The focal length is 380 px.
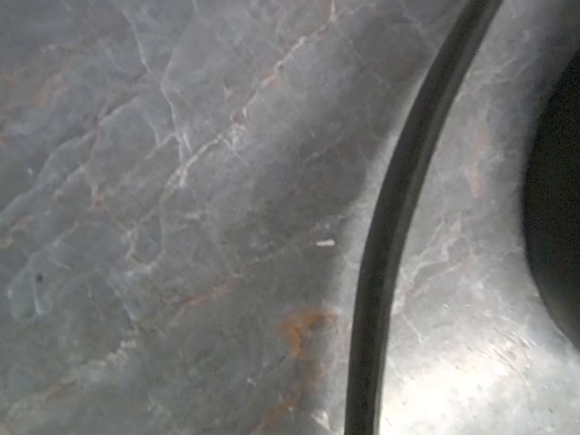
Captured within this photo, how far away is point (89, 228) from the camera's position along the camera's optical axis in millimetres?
115

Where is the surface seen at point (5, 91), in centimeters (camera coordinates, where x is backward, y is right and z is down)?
(-11.5, -7.5, -3.0)

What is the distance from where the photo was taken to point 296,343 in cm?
11.5

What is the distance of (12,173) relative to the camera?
0.12 metres

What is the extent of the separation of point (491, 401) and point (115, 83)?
5.86 inches

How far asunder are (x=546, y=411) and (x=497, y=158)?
3.35 inches

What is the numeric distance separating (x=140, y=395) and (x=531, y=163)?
0.14 metres

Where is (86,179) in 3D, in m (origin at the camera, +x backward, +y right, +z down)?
(-0.115, -0.056, -0.009)

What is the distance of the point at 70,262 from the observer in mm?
114

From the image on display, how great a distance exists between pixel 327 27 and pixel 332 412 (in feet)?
0.36

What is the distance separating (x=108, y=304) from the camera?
0.11 meters

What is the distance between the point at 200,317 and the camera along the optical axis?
11.5cm

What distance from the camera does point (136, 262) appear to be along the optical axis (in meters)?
0.12

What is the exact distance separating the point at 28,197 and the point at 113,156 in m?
0.03

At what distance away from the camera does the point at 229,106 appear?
11.7cm

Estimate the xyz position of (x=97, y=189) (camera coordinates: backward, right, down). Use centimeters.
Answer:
(-11.5, -5.3, -0.6)

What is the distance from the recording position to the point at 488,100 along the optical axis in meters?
0.12
